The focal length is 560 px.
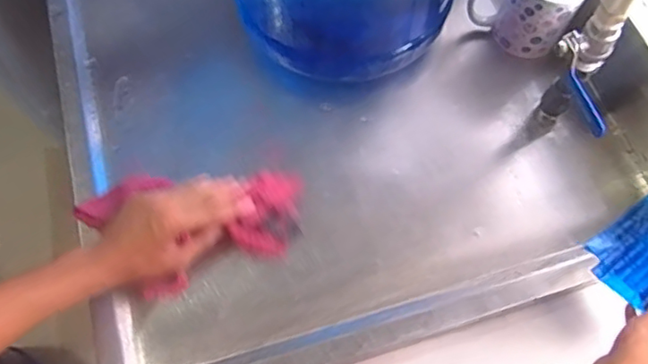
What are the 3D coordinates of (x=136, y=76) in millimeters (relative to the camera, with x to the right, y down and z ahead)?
(-232, -130, 692)

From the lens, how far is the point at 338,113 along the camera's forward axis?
66.2 cm

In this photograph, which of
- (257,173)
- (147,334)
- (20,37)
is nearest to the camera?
(147,334)

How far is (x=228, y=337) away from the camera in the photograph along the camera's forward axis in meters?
0.552

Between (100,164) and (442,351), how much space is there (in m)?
0.428

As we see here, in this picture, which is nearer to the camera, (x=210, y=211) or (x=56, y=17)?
(x=210, y=211)

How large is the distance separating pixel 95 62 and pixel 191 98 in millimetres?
140

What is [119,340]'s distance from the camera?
0.546 metres

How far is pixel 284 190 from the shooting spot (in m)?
0.607

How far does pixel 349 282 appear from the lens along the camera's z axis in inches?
22.68

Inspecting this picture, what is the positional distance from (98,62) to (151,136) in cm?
13.6

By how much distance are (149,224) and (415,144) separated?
306mm

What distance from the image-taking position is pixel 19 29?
3.129ft

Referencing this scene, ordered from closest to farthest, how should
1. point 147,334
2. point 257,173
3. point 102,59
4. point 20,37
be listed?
1. point 147,334
2. point 257,173
3. point 102,59
4. point 20,37

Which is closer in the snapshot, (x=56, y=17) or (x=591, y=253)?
(x=591, y=253)

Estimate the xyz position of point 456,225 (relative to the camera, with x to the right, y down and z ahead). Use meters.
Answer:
(0.141, 0.047, 0.600)

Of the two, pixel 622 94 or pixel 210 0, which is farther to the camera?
pixel 210 0

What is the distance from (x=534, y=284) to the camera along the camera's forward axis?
0.573 m

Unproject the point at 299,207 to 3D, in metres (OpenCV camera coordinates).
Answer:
(-0.026, 0.028, 0.600)

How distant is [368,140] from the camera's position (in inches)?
25.49

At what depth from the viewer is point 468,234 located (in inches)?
23.43

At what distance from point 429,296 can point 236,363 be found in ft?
0.664

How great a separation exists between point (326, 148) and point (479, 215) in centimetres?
18.5
